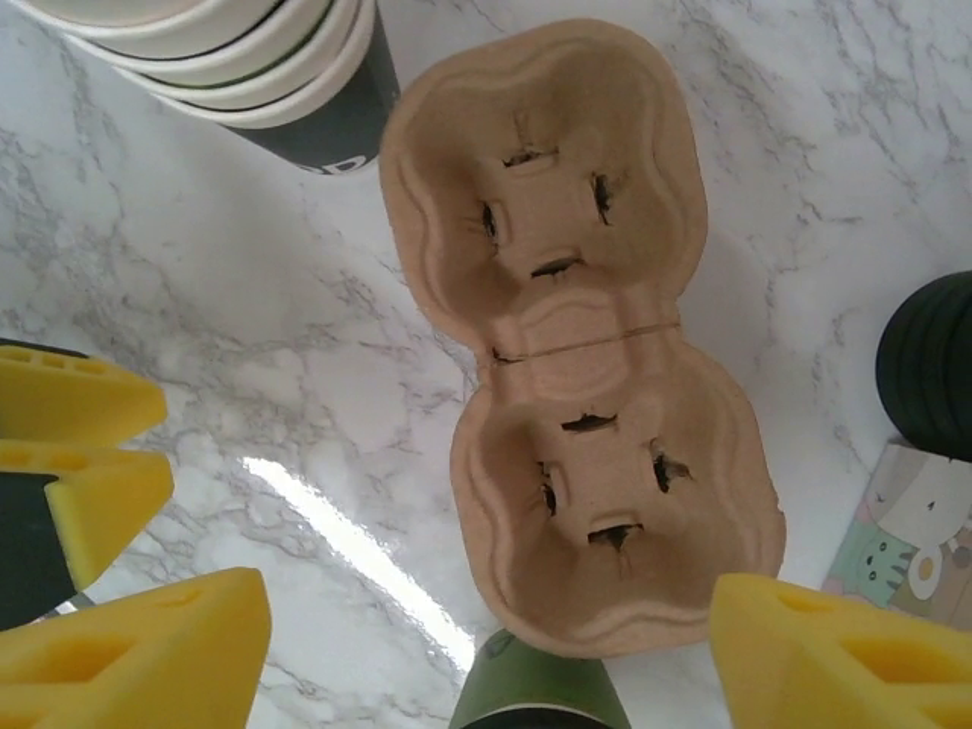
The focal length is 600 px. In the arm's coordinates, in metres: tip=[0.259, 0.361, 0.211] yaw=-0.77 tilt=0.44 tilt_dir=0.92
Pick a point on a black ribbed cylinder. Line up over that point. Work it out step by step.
Black ribbed cylinder: at (930, 365)
Going straight down, the gripper lands at: (510, 471)
Offset right in the image: about 0.168 m
Offset up in the image: about 0.039 m
Image right, in the arm's axes = (cos(yaw), sin(yaw)) = (cos(-0.77), sin(-0.77)) = (0.718, -0.696)
Image up, in the arm's axes = (-sin(yaw), cos(yaw)) = (0.696, 0.718)
Move = offset right * image right + offset up * image up = 0.168 * (0.718, -0.696) + 0.039 * (0.696, 0.718) = (0.148, -0.089) m
Target = tip + move = (0.259, 0.361) + (0.148, -0.089) = (0.407, 0.272) m
Distance to move = sqrt(0.148^2 + (-0.089)^2) = 0.173 m
Lined up to begin with (within 0.02 m)? 0.173 >= 0.02, so no
